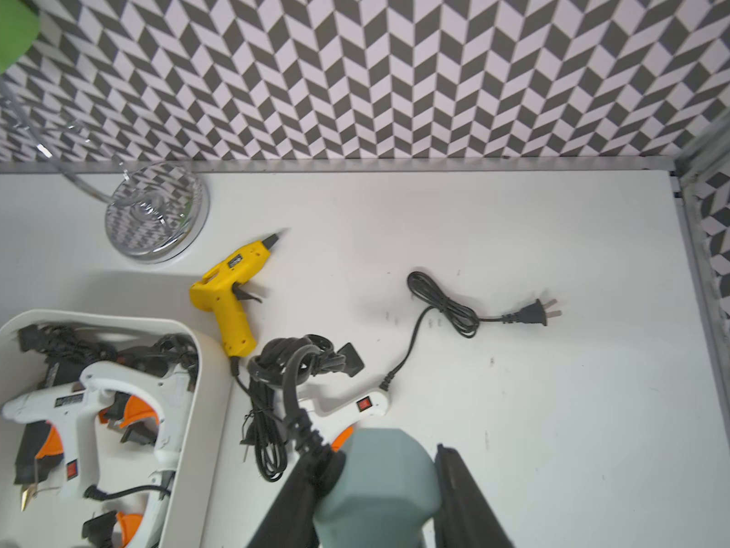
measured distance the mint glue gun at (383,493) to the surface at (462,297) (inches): 12.9
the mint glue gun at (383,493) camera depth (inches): 2.7
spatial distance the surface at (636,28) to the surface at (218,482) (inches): 22.8
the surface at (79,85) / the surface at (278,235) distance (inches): 11.9
